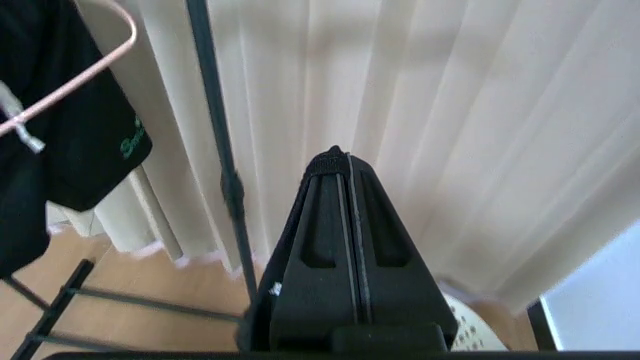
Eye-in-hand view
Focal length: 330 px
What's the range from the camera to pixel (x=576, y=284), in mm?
It's roughly 930 millimetres from the lens.
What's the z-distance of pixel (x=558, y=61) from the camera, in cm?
Around 52.4 centimetres.
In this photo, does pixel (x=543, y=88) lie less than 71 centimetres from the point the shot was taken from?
yes
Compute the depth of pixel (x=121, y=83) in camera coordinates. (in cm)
Close to 66.7 centimetres.
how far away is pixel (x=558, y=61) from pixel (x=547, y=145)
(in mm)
Estimated: 194 millimetres.
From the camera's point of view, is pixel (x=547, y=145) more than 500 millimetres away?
yes
